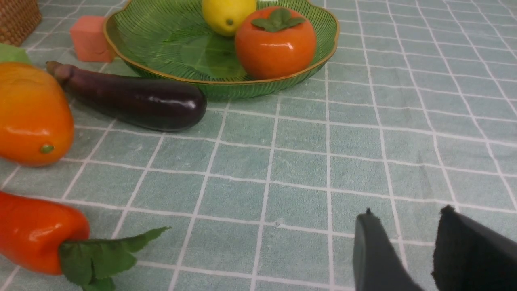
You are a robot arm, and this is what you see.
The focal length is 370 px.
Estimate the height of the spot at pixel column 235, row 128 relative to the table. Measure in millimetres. About 0 mm
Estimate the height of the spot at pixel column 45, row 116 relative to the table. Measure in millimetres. About 46 mm
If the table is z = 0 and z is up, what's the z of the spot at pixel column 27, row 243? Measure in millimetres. About 33 mm
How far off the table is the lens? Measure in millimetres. About 211 mm
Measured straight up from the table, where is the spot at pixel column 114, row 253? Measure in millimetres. About 37 mm
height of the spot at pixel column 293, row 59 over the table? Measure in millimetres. About 39 mm
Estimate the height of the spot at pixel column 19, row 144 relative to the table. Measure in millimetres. About 37 mm
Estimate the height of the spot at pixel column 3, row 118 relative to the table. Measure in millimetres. About 51 mm
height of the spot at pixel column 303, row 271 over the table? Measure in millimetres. About 0 mm
